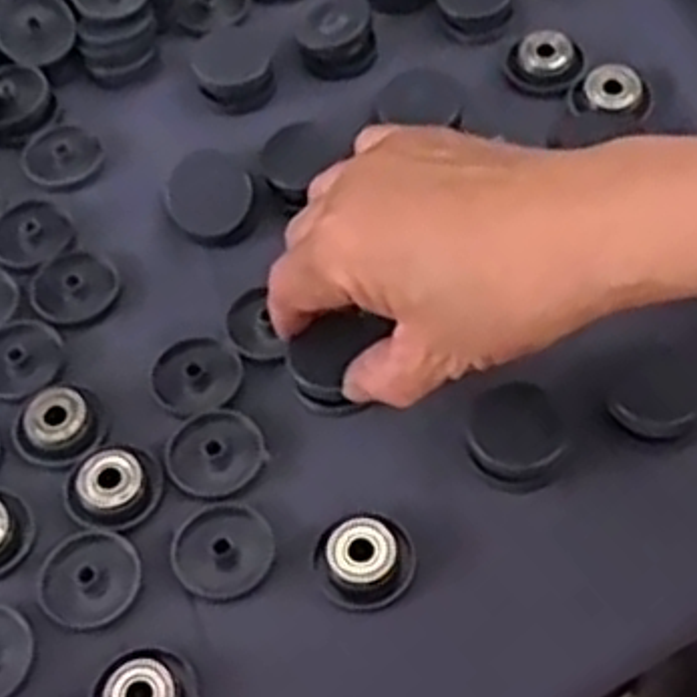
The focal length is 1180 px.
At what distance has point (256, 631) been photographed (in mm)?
376

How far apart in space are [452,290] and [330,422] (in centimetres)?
9.9

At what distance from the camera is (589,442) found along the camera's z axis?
39.4 centimetres

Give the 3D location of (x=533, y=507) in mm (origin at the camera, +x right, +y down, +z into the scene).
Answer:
(62, 53, 392)

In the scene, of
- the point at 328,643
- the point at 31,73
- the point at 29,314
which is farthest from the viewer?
the point at 31,73

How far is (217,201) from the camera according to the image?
0.459m

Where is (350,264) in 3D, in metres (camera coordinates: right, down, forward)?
(0.001, -0.024, 0.346)

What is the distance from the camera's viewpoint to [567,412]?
39.4 cm

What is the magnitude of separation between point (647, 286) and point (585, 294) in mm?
17

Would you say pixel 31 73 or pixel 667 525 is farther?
pixel 31 73

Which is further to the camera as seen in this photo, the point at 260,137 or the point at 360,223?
the point at 260,137

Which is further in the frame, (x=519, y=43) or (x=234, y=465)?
(x=519, y=43)

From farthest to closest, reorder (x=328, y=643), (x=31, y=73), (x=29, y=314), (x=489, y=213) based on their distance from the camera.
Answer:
(x=31, y=73)
(x=29, y=314)
(x=328, y=643)
(x=489, y=213)

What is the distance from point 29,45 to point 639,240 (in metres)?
0.308

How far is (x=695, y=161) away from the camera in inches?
12.78

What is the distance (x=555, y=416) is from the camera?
0.393 m

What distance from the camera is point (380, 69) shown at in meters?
0.511

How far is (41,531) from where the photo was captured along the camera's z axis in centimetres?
40.0

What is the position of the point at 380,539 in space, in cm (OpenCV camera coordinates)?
(1.0, 6.2, 38.0)

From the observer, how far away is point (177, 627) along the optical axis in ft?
1.236

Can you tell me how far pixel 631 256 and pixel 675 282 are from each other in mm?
14

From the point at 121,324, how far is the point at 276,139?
97 mm

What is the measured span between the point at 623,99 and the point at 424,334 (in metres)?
0.183
